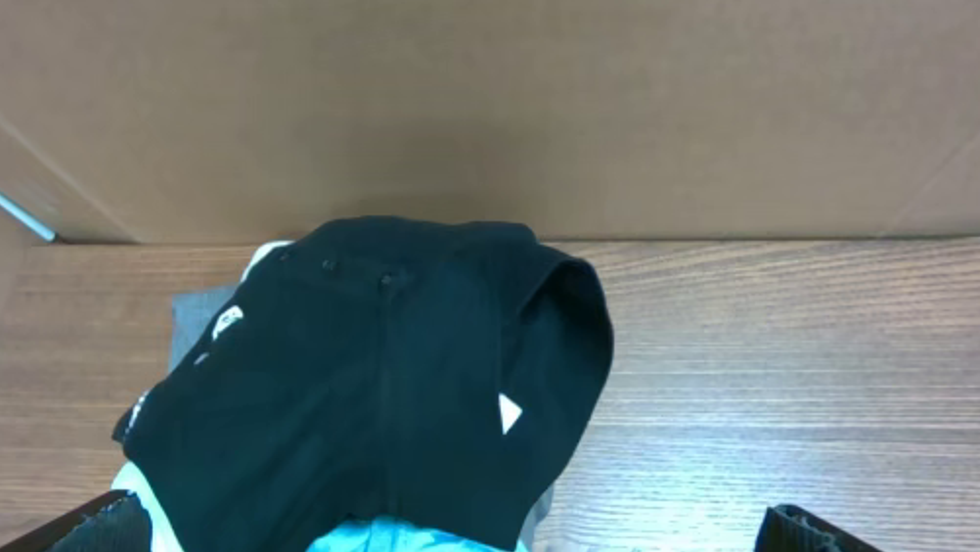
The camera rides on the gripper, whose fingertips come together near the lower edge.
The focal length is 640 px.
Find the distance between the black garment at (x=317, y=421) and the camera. Somewhere near 0.298 meters.
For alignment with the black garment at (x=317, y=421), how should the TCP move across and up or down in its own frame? It's 0.064 meters to the left and 0.108 meters down.
